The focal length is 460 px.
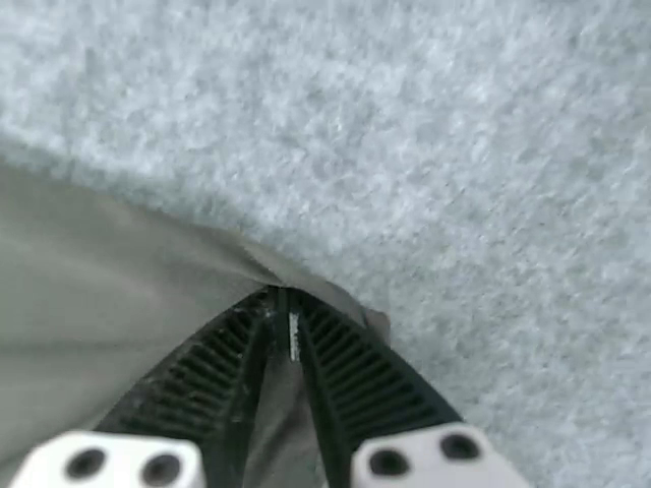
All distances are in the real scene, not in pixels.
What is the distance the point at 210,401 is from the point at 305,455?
0.06 metres

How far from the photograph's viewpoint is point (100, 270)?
11.6cm

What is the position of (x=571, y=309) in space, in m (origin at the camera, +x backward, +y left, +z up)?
(-0.133, -0.072, -0.021)

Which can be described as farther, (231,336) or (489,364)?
(489,364)

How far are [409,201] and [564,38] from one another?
0.05m

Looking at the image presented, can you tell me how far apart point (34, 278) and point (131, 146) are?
0.132 feet

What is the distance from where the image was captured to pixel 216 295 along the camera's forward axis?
122mm

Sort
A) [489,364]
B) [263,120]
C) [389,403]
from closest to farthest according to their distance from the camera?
[389,403], [263,120], [489,364]

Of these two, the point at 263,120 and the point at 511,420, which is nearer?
the point at 263,120

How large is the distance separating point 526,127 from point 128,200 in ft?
0.33

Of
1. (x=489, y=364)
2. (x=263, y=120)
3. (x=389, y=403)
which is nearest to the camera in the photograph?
(x=389, y=403)

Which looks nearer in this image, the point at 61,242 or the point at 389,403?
the point at 389,403

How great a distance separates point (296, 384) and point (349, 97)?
7.9cm

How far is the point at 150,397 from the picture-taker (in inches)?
3.48

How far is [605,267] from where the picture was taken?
0.425 feet

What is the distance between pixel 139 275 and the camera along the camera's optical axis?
0.12m

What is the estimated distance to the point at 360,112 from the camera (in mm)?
113

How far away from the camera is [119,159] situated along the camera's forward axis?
0.11 m

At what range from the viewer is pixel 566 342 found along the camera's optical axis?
13.6 centimetres

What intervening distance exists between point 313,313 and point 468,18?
0.08 meters

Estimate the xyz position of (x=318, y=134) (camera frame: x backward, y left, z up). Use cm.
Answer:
(-11.4, 0.0, 2.5)

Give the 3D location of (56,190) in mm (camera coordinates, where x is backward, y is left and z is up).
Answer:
(-110, 62, 11)

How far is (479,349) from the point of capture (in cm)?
13.4
